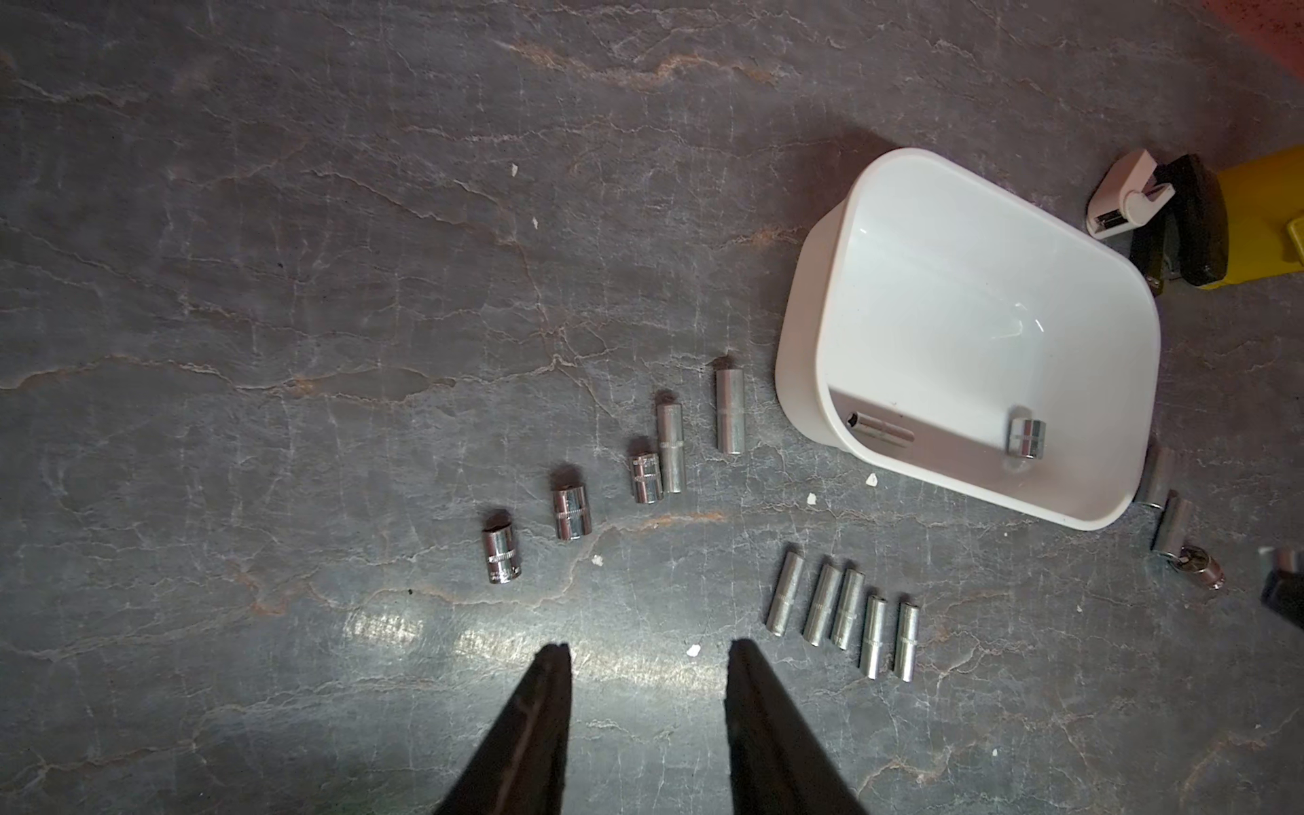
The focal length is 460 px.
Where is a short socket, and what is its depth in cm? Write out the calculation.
Location: (568, 499)
Edge pixels: (568, 487), (575, 538)
Apparent size = √((575 − 568)² + (538 − 487)²) = 51 px
Real size ≈ 2.6 cm
Distance = focal length × real size ÷ apparent size = 460 × 2.6 ÷ 51 = 23.5 cm
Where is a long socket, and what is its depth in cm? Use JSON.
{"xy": [790, 575], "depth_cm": 28.5}
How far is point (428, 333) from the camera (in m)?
0.242
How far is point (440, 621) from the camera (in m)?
0.239
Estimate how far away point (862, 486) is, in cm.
31.0
